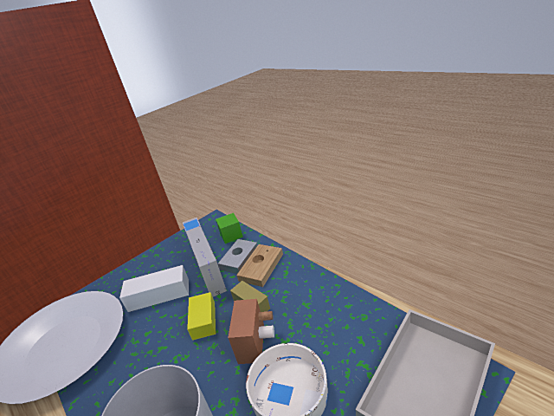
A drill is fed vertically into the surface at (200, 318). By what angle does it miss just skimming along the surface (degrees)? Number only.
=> 90
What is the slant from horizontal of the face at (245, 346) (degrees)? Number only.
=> 90
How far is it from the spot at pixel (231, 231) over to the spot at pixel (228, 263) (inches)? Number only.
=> 3.7
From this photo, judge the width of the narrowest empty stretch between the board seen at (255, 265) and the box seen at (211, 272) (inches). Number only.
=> 1.1
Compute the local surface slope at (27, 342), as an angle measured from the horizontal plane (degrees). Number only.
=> 21
